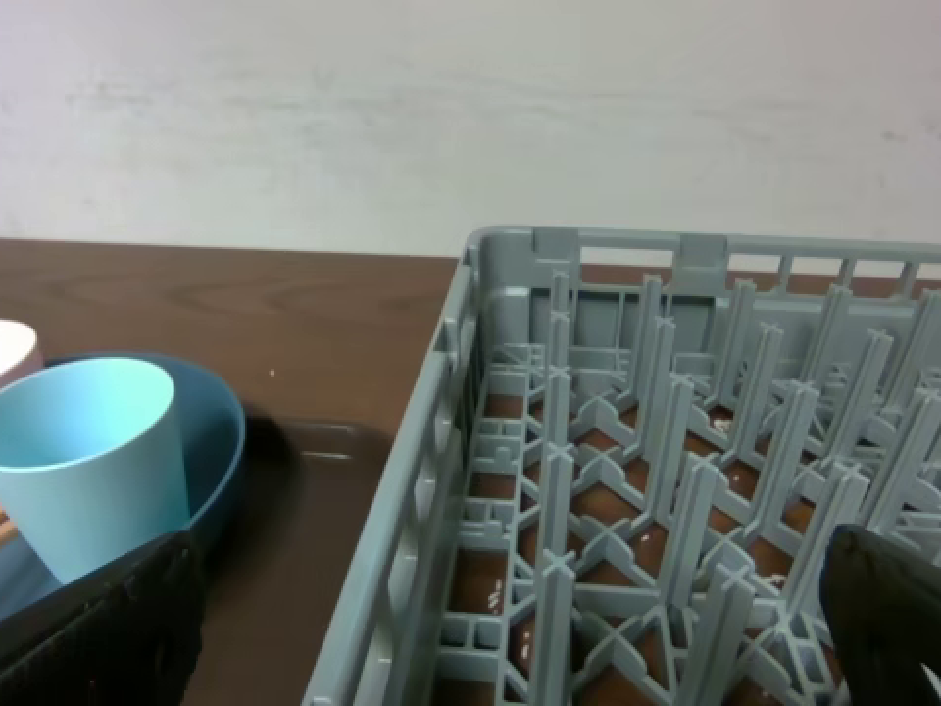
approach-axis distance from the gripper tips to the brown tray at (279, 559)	16.1 cm
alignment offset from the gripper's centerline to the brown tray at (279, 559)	left 10.5 cm, down 14.5 cm
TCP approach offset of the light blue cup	16.8 cm
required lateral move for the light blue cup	left
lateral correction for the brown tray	left 10.5 cm
